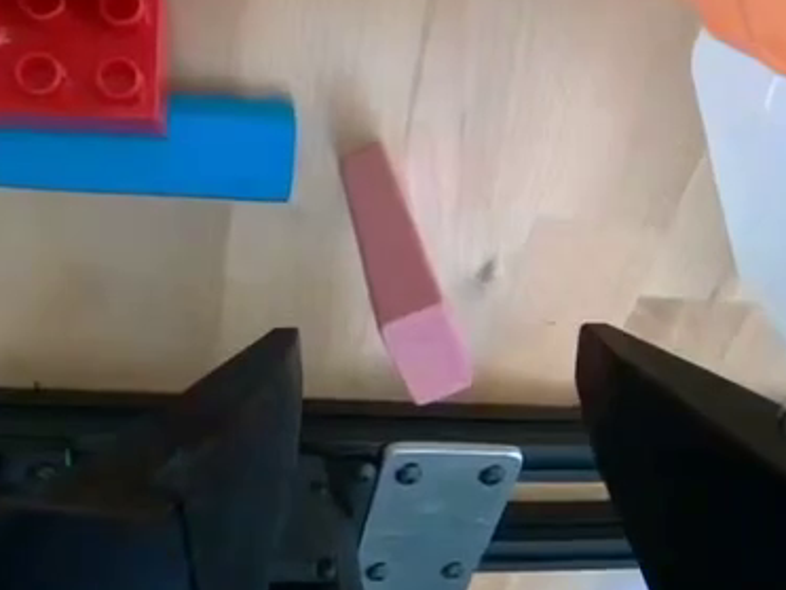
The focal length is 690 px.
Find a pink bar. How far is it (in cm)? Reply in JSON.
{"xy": [402, 273], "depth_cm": 14.2}
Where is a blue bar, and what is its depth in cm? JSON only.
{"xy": [144, 146], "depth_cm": 17.1}
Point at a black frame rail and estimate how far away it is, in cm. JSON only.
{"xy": [539, 531], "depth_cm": 27.9}
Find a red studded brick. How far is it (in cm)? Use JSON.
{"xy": [5, 43], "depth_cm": 14.3}
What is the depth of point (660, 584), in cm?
8.3
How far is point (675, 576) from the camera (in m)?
0.080
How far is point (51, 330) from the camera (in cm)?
21.3
